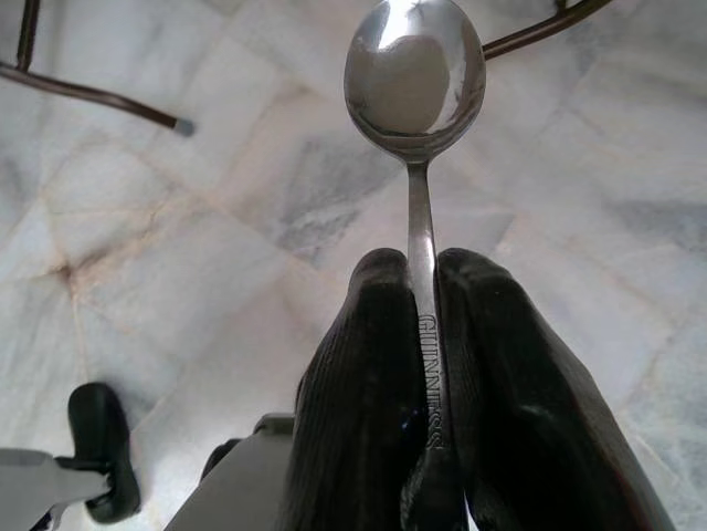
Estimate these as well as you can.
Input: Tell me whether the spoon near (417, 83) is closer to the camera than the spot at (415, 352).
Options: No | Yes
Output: No
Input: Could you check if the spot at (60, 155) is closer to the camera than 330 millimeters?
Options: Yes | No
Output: No
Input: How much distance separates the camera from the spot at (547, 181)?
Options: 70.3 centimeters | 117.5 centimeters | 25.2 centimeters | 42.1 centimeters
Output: 70.3 centimeters
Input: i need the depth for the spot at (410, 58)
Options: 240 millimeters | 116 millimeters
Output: 116 millimeters
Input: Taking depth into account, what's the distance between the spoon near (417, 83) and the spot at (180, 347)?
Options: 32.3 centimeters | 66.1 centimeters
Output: 66.1 centimeters
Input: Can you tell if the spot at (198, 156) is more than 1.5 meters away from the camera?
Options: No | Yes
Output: No
